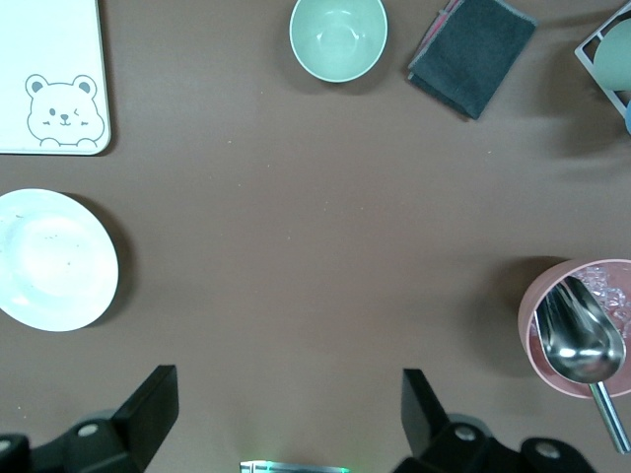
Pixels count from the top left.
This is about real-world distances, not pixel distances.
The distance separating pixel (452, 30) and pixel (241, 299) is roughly 484 millimeters.
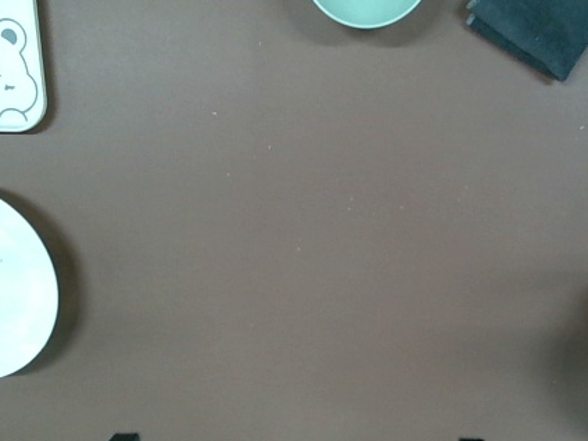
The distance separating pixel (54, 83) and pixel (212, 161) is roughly 181 millimeters.
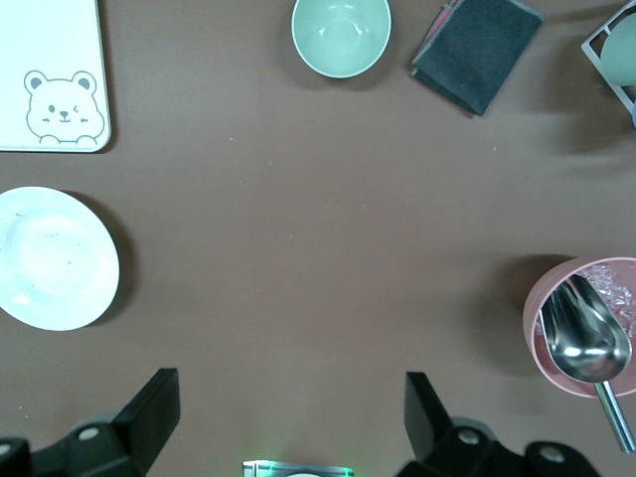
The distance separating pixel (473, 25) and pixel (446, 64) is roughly 56 millimeters.
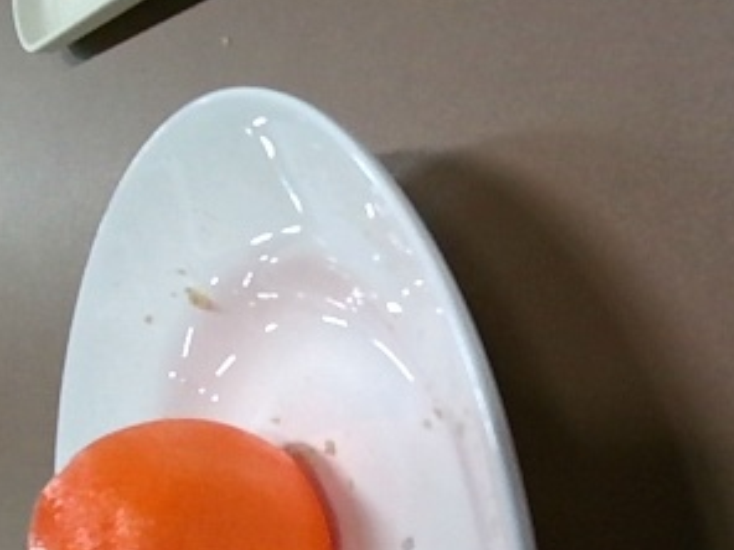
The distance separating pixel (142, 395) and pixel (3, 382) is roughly 271 millimeters.
